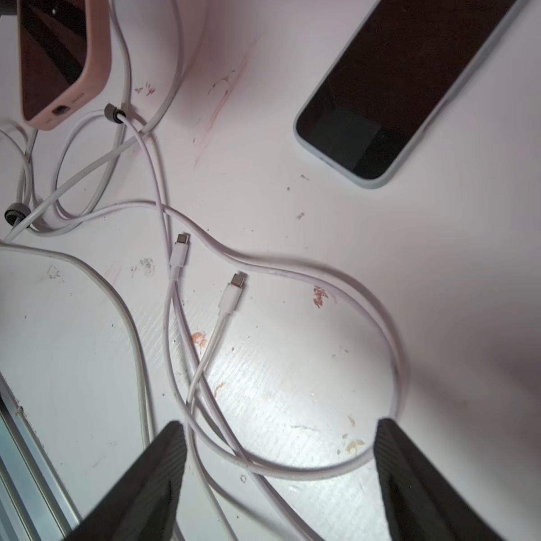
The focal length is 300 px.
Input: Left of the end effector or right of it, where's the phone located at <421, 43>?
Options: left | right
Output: right
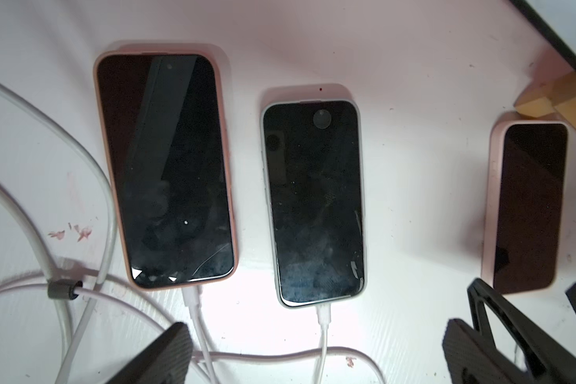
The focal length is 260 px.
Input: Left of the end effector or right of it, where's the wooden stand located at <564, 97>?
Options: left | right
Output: right
